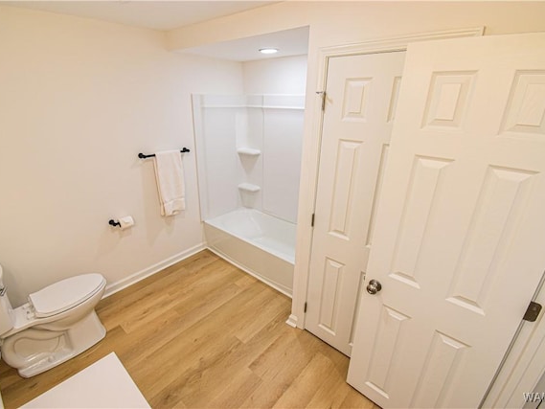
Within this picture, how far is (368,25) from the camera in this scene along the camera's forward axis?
4.23 feet

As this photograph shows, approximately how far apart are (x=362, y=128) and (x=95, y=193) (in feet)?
7.07

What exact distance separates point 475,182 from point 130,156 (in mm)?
2453

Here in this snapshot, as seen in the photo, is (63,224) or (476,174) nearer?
(476,174)

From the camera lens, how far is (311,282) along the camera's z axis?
6.43 ft

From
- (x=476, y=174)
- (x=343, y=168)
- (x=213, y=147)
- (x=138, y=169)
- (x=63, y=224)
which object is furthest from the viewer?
(x=213, y=147)

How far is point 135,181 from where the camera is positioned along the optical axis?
93.7 inches

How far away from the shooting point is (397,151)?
3.84 feet

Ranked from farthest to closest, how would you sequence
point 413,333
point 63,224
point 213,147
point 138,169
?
1. point 213,147
2. point 138,169
3. point 63,224
4. point 413,333

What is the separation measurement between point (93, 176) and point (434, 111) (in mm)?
2391

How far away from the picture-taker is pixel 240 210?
3.55 m

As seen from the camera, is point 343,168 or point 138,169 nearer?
point 343,168

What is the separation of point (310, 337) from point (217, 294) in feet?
3.13

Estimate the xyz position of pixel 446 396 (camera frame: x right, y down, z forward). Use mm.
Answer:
(850, 938, 1304)

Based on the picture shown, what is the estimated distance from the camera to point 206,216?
10.3 ft

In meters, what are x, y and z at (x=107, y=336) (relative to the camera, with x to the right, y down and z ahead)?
(-1.32, 1.05, 2.00)

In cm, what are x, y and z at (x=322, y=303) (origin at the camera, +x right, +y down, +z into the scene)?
(37, 74, 195)

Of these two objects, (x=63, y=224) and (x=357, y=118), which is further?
(x=63, y=224)

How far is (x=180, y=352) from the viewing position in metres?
1.91

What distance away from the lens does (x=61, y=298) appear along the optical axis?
5.82ft

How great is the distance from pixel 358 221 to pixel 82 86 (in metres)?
2.23

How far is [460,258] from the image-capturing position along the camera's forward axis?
43.6 inches

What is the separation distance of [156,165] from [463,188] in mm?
2374
